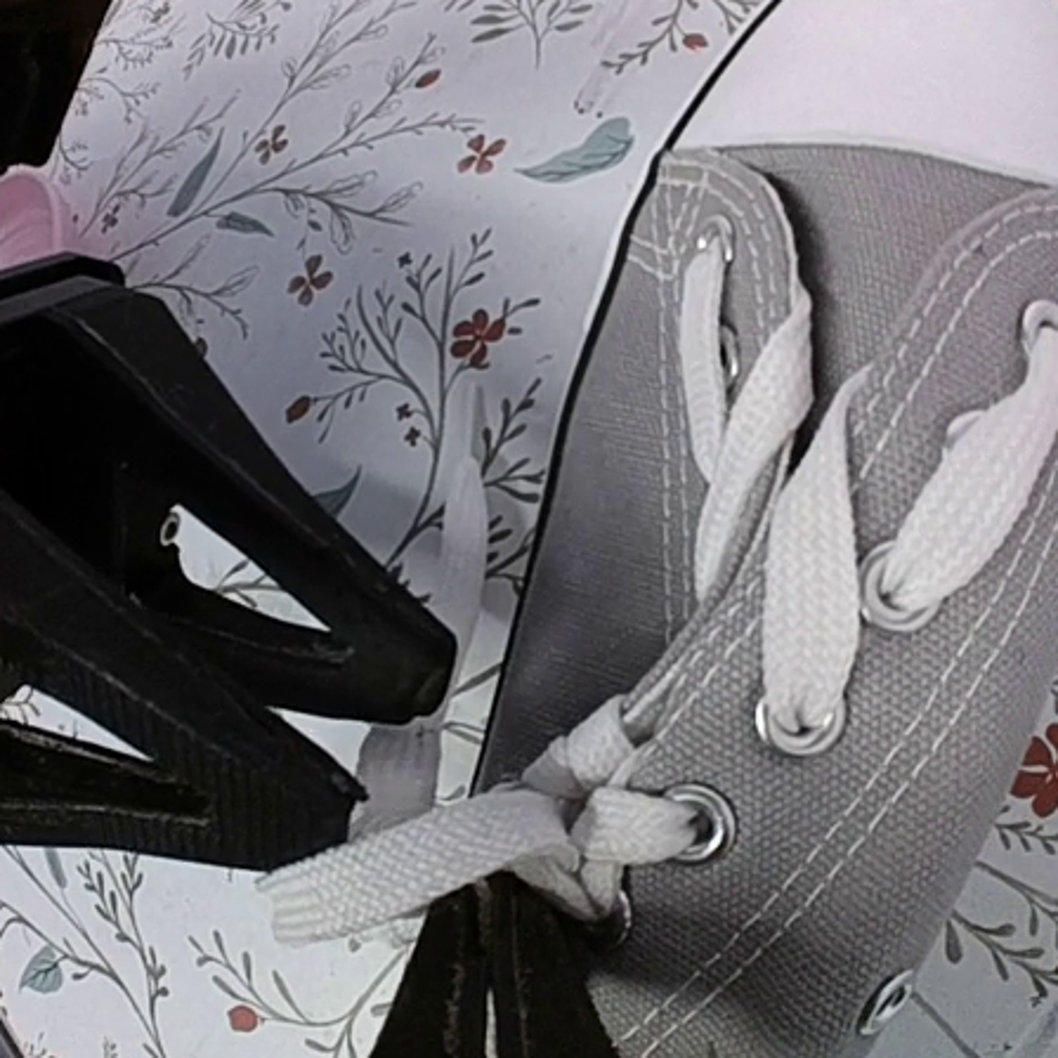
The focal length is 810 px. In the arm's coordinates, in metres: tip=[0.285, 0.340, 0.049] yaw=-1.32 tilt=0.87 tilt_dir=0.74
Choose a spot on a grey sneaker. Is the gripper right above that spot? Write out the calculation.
Grey sneaker: pixel (950, 412)
Going straight down, the gripper lands at: (491, 913)
Offset right in the image ~ 0.060 m
Offset up in the image ~ 0.051 m
Image right, in the arm's axes = (cos(yaw), sin(yaw)) = (cos(-1.32), sin(-1.32)) = (0.248, -0.969)
Image up, in the arm's axes = (-sin(yaw), cos(yaw)) = (0.969, 0.248)
Move = offset right * image right + offset up * image up = 0.060 * (0.248, -0.969) + 0.051 * (0.969, 0.248) = (0.064, -0.045) m
Goal = tip + move = (0.285, 0.340) + (0.064, -0.045) = (0.349, 0.295) m
Distance to move = sqrt(0.064**2 + (-0.045)**2) = 0.078 m
Lined up (within 0.02 m)? 0.078 >= 0.02, so no
